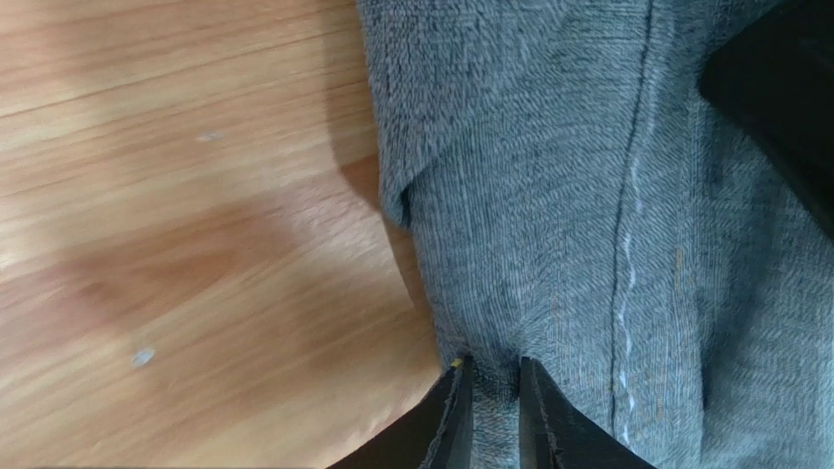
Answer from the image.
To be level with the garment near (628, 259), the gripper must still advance 36 mm.
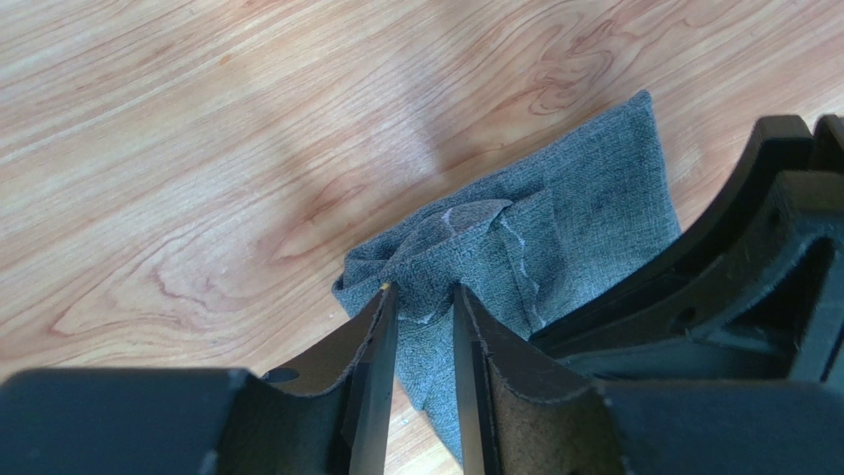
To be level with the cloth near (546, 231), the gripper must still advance 42 mm.
